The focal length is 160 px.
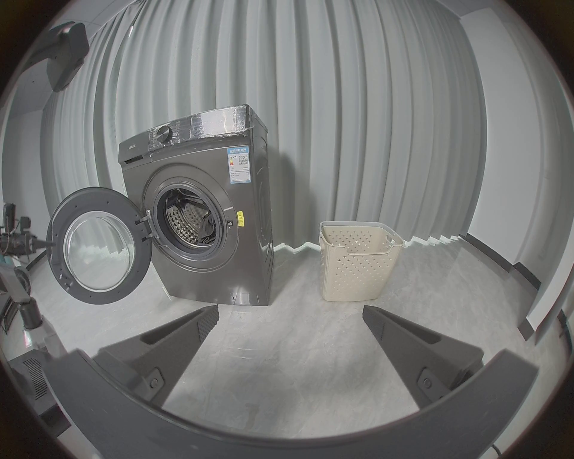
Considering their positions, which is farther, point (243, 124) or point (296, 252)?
point (296, 252)

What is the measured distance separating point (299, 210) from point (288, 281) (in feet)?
1.606

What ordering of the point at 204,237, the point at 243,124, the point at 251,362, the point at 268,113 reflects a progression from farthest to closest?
1. the point at 268,113
2. the point at 204,237
3. the point at 251,362
4. the point at 243,124

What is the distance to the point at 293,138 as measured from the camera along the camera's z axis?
0.880 meters

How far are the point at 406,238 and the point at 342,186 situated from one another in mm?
806

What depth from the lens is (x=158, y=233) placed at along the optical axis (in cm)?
55.9

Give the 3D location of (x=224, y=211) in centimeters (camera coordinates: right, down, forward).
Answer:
(-22.0, -6.2, 51.8)

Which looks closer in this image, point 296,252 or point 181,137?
point 181,137

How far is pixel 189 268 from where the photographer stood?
0.629 metres

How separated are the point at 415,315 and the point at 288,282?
73.3 centimetres

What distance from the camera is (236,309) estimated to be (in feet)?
2.355

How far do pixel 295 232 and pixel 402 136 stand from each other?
3.519ft

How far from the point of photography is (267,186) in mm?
718

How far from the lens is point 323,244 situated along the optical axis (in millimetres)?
683

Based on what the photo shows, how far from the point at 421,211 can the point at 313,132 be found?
3.665 ft

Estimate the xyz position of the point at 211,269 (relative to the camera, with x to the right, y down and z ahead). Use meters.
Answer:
(-0.331, 0.174, 0.624)

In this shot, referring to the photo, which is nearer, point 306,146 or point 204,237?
point 204,237

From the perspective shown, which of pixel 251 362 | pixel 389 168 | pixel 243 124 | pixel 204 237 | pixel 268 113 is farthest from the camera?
pixel 389 168

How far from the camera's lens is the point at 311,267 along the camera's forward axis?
1.022m

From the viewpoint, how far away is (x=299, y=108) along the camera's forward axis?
0.792m

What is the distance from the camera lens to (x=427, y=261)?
3.139 feet

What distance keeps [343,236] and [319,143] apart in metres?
0.609

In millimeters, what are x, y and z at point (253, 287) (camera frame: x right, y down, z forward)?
(-152, 262, 661)
